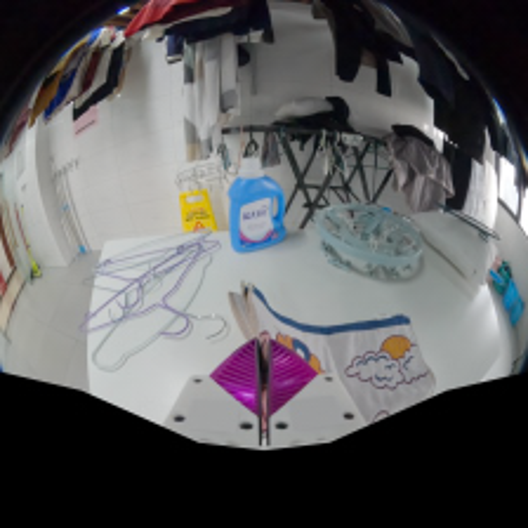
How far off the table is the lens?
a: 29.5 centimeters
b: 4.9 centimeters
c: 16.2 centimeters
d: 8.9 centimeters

a

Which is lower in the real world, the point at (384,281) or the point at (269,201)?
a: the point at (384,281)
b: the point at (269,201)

a

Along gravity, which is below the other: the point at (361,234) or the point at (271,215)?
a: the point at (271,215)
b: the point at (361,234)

b

